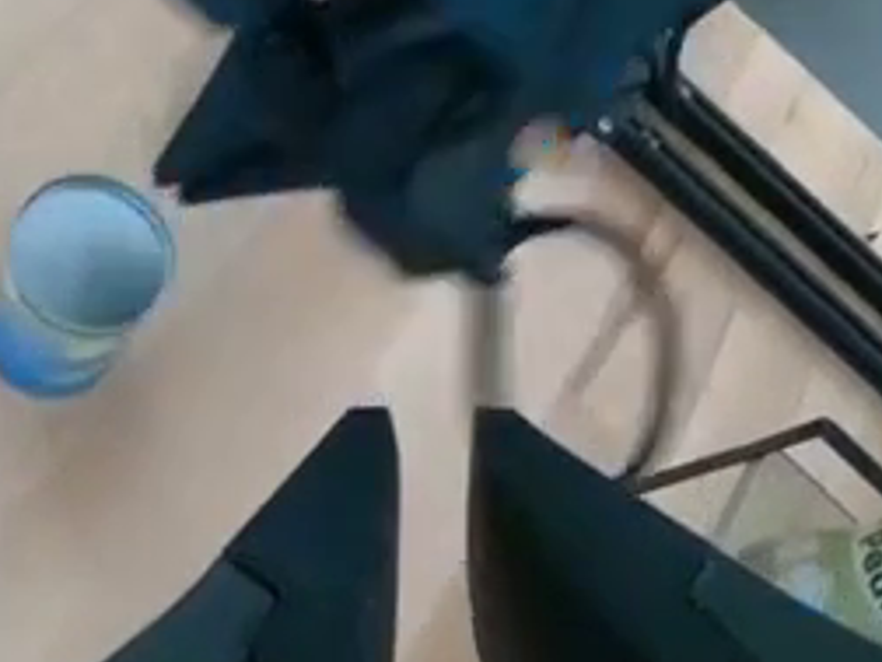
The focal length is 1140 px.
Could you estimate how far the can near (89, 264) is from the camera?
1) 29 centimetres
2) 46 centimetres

2) 46 centimetres

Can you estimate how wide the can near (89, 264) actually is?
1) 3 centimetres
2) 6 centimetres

2) 6 centimetres

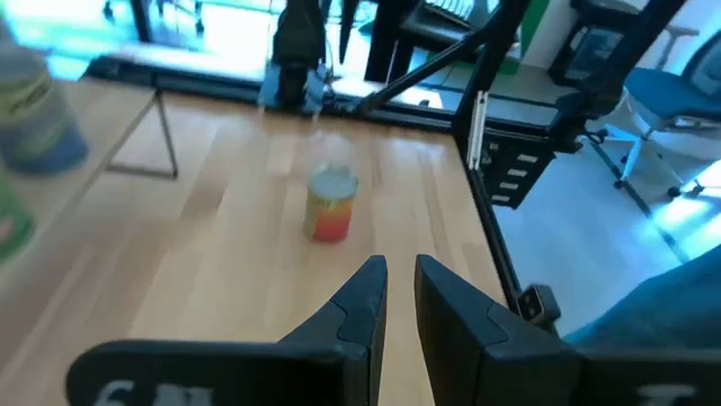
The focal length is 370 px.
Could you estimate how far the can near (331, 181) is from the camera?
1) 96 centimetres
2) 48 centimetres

2) 48 centimetres

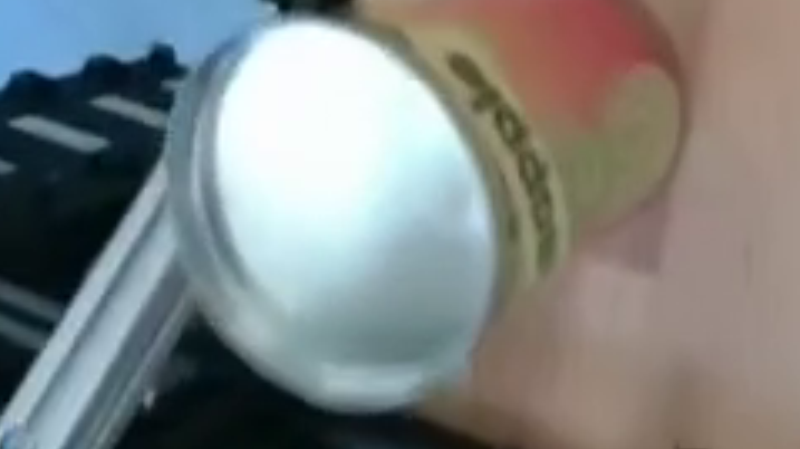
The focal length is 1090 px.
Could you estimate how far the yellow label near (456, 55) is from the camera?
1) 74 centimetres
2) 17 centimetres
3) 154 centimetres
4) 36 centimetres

2) 17 centimetres

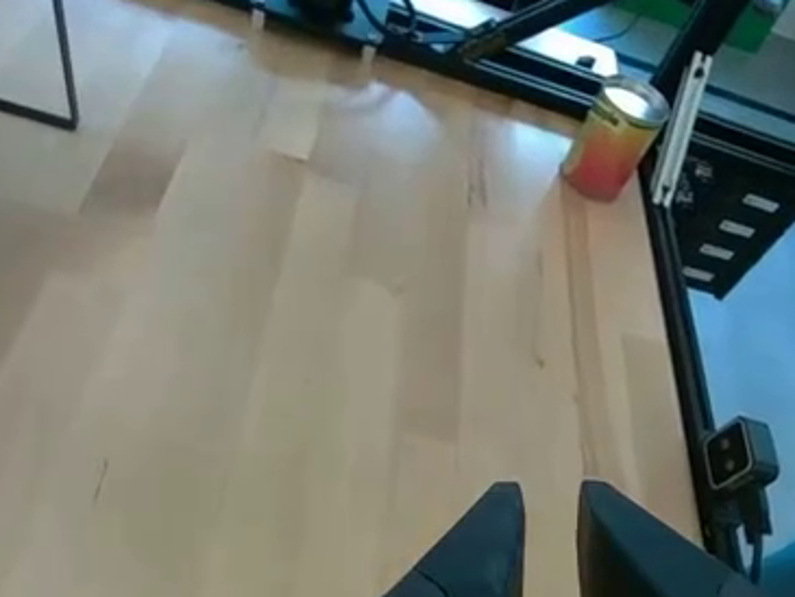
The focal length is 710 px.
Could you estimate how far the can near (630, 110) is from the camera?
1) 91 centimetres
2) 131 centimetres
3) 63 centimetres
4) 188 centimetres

3) 63 centimetres

